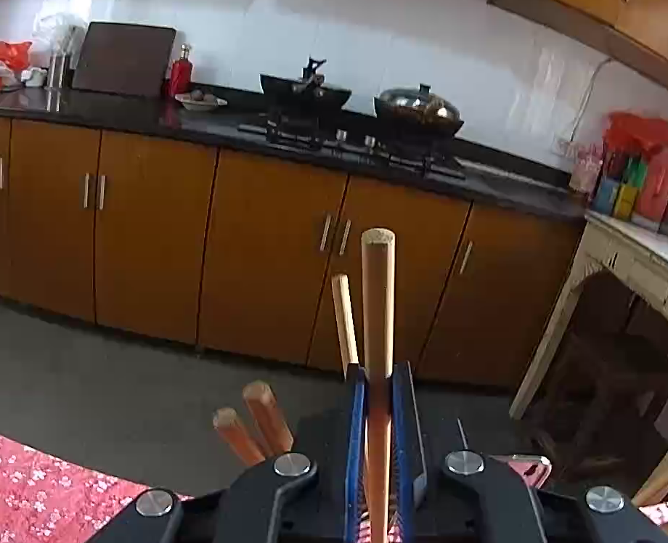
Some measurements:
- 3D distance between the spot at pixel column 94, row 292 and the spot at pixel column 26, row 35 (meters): 1.31
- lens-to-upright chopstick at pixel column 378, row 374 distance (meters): 0.11
